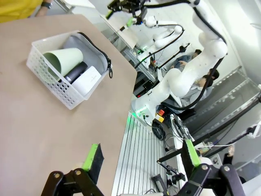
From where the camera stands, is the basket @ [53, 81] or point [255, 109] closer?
Looks like the basket @ [53, 81].

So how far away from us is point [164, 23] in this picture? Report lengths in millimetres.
I'd say 1366 mm.

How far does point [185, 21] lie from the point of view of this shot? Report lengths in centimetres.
It's 219 cm away.

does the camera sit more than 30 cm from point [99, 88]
Yes

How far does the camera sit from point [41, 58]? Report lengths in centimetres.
It's 31 cm away.

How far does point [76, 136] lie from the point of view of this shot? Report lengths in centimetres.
I'd say 36 cm.

